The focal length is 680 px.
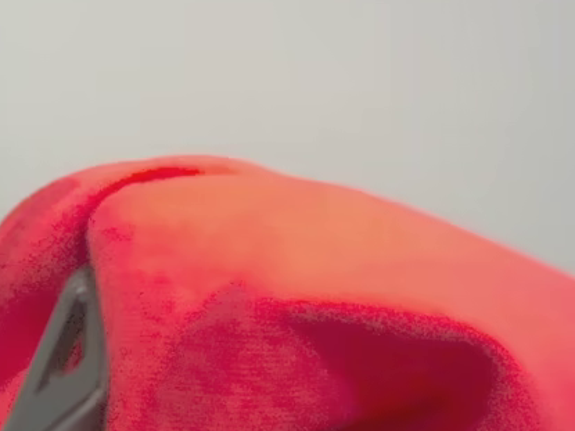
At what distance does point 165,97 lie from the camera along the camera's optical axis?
2.053 feet

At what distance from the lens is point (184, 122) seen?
2.078ft

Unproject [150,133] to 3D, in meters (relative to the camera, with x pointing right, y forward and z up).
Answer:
(-0.128, 0.645, 0.078)

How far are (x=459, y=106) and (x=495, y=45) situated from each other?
5.0 centimetres

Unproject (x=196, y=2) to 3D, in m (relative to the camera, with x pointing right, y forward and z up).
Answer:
(-0.076, 0.581, 0.180)

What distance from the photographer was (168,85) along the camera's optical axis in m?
0.620

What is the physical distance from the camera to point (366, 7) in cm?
55.3

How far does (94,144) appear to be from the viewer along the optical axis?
66.8cm

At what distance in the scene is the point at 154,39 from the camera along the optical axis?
604 millimetres

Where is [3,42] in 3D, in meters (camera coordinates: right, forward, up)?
(-0.279, 0.644, 0.177)

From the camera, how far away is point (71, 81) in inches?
25.34

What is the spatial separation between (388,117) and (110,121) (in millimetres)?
255

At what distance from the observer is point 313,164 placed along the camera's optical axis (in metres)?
0.616

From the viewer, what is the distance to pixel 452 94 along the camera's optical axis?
0.567 m
